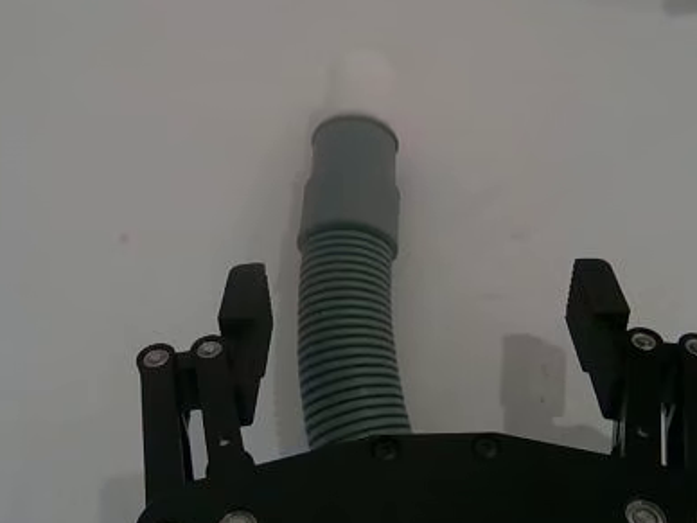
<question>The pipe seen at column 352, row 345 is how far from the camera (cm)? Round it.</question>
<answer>19</answer>
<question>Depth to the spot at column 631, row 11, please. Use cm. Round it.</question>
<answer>25</answer>
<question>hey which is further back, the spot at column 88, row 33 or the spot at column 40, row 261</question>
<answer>spot at column 88, row 33</answer>
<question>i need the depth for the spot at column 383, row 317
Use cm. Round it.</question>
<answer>20</answer>
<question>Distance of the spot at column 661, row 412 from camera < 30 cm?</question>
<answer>yes</answer>
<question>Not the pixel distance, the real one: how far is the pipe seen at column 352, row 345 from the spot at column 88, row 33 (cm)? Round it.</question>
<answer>24</answer>
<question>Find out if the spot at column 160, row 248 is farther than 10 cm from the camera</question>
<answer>yes</answer>
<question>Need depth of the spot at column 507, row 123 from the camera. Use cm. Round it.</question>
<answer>24</answer>
